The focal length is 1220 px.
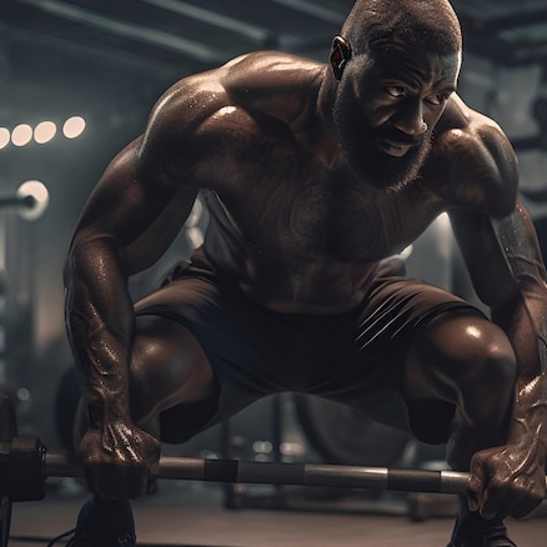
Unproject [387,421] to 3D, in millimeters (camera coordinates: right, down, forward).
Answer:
(251, 326, 2685)

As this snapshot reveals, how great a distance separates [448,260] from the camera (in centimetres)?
721

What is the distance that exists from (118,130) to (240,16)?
6.93 feet

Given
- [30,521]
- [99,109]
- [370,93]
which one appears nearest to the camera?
[370,93]

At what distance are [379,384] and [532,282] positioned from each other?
1.30ft

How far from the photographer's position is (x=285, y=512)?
15.9 ft

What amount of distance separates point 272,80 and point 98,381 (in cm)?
69

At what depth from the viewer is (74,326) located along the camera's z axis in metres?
2.30

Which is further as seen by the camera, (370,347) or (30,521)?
(30,521)

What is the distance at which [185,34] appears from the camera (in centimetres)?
763

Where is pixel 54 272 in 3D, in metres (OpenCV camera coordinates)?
(-1.67, 0.00, 9.41)

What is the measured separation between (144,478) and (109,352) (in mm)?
250

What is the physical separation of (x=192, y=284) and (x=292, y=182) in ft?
1.32

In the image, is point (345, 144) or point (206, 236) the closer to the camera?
point (345, 144)

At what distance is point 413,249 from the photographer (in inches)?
285

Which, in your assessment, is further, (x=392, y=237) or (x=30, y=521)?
(x=30, y=521)

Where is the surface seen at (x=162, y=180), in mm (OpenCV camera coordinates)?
(-211, -178, 2353)

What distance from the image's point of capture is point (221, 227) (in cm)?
268

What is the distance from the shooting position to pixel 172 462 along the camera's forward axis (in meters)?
2.26

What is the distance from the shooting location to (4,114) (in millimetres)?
9469

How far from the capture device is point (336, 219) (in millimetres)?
2458

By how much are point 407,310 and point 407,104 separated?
58cm

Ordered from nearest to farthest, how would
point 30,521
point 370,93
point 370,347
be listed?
point 370,93, point 370,347, point 30,521
